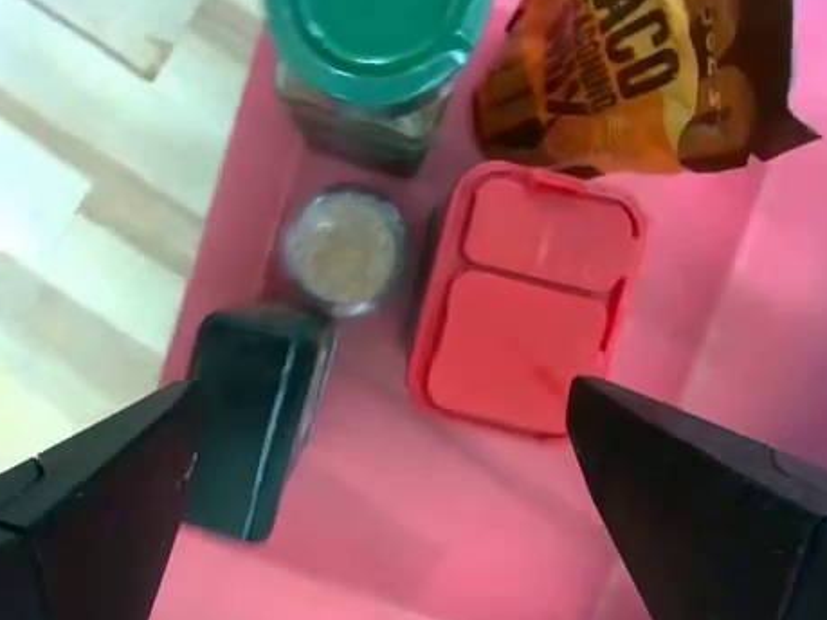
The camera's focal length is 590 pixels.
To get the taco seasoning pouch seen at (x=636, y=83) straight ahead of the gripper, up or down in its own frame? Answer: up
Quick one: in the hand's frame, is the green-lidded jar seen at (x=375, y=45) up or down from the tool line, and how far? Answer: 64 mm up
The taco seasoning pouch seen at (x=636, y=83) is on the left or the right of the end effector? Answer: right
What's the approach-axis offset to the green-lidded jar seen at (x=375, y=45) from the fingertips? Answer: 26 mm
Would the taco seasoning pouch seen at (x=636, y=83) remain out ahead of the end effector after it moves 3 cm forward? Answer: yes
